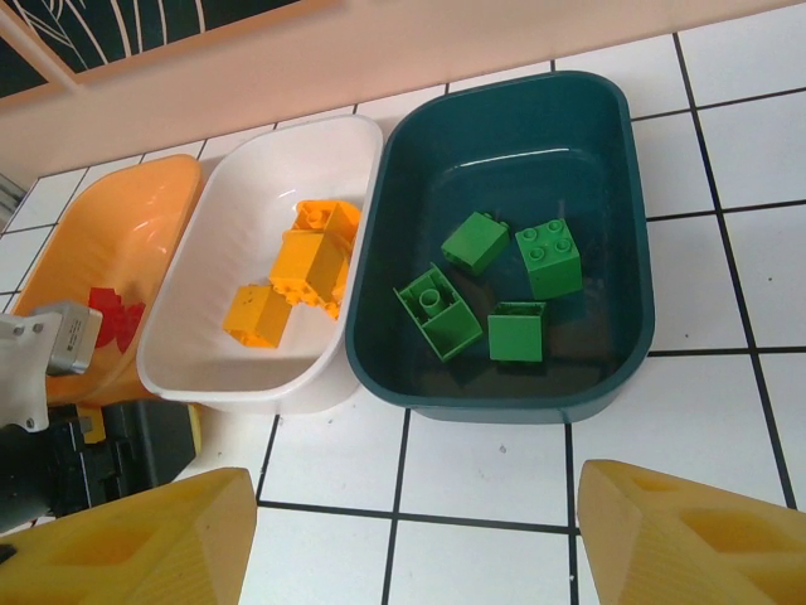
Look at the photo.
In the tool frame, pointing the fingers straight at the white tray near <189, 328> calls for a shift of 168 millimetres left and 113 millimetres down.
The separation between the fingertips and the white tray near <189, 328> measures 335 millimetres.
